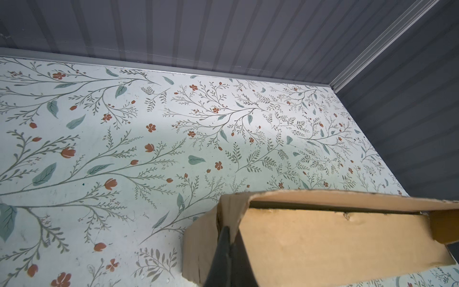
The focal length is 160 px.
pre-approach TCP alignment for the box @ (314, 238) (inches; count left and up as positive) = [-3, -1]
